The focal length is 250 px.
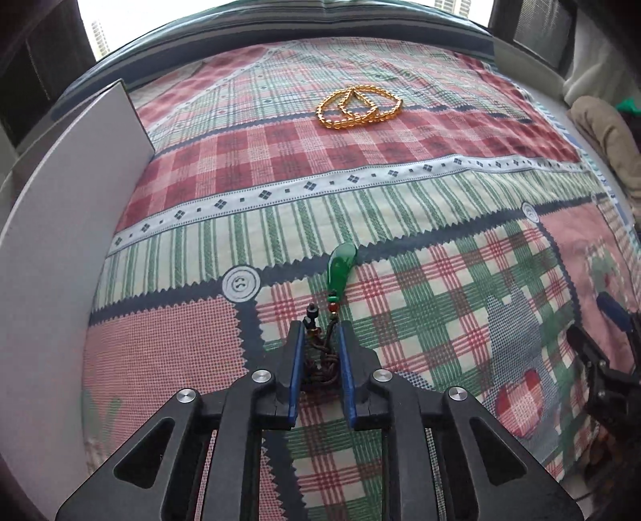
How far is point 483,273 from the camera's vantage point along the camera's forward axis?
0.452 ft

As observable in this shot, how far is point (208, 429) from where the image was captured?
0.202 feet

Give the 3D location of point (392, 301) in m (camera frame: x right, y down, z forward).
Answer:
(0.042, 0.020, 0.134)

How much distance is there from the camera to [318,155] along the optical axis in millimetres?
188

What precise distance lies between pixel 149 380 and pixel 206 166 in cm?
17.0

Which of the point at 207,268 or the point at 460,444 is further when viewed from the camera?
the point at 207,268

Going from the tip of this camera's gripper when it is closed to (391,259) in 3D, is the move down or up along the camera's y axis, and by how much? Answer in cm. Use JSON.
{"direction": "up", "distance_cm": 3.8}

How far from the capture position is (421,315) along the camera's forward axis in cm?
13.0

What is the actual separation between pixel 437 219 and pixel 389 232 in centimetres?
3.9

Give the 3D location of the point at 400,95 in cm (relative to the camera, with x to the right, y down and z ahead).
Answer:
(10.2, -21.2, 24.3)

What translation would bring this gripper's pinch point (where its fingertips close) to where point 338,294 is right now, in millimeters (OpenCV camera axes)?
(11, -19, 4)

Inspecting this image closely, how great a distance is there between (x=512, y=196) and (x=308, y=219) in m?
0.184

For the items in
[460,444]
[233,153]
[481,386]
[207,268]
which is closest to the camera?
[460,444]

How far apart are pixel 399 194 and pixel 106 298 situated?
23.3 cm

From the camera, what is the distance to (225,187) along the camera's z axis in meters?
0.172

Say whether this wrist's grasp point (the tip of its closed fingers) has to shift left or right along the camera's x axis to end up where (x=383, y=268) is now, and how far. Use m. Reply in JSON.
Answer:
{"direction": "right", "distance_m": 0.039}

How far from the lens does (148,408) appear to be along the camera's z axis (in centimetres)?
10.2

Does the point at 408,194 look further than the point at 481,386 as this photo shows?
Yes

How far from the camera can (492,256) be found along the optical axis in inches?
5.63

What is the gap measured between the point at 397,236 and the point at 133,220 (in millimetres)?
207

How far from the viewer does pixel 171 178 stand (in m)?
0.181

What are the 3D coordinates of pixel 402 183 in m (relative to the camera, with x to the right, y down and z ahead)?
(0.063, -0.062, 0.173)

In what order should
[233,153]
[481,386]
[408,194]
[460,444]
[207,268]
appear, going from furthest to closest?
[233,153], [408,194], [207,268], [481,386], [460,444]

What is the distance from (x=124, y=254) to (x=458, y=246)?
24.4 cm

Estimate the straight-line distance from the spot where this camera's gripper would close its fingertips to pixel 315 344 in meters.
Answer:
0.011

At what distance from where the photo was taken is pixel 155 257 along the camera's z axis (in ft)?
0.477

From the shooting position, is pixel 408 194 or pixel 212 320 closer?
pixel 212 320
